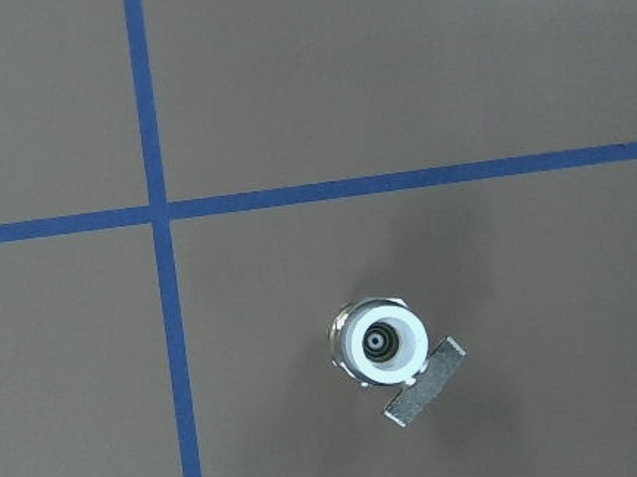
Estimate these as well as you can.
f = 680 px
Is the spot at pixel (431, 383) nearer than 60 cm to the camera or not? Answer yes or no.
yes
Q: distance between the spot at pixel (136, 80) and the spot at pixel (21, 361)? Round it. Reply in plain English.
About 17 cm apart.
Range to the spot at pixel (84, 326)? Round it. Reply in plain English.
I'd say 37 cm.
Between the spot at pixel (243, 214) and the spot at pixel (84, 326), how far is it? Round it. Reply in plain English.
Straight line: 11 cm.
